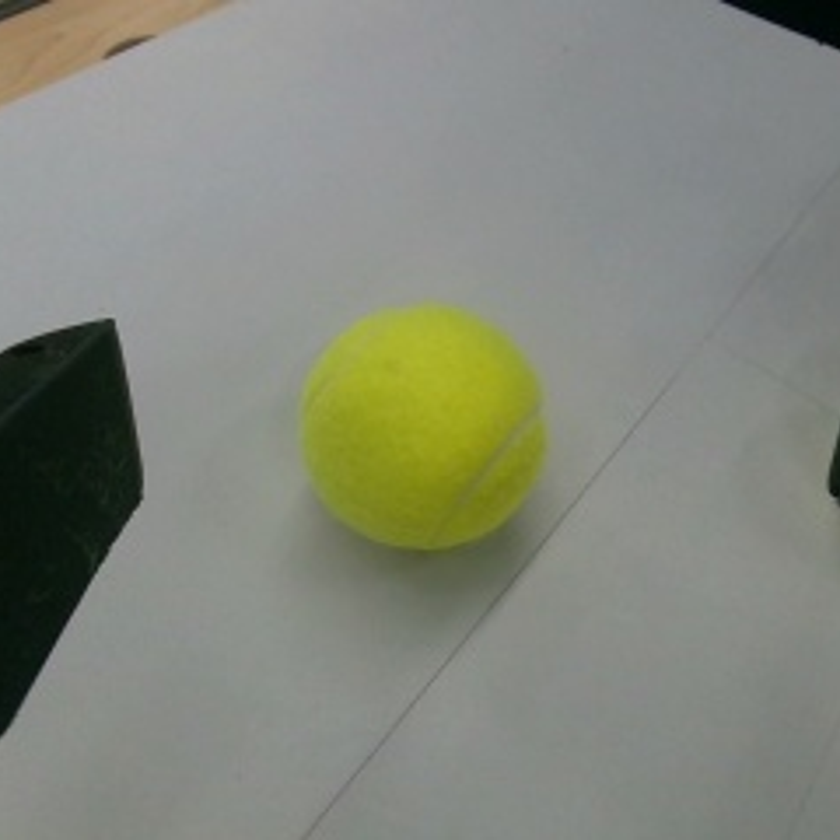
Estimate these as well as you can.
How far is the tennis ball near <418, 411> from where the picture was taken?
17.9 centimeters

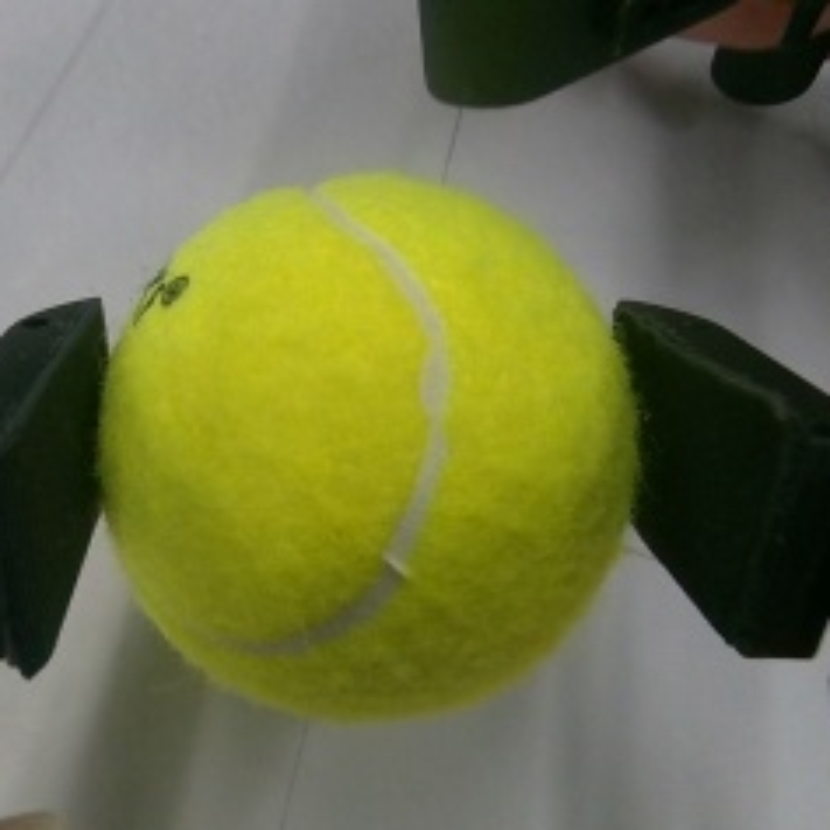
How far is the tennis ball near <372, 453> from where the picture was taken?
7.8 centimeters

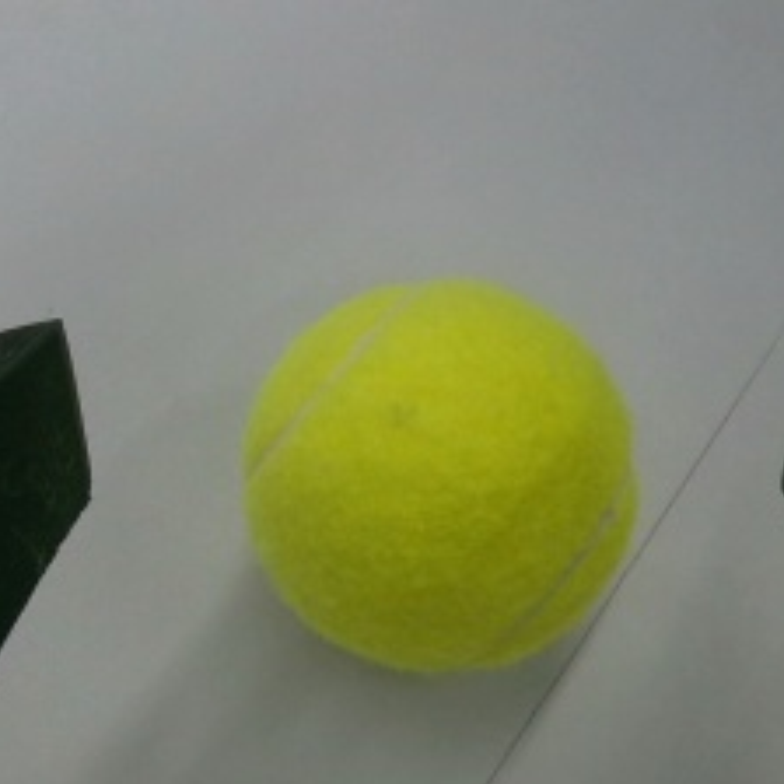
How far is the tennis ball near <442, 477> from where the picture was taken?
10.0 centimeters

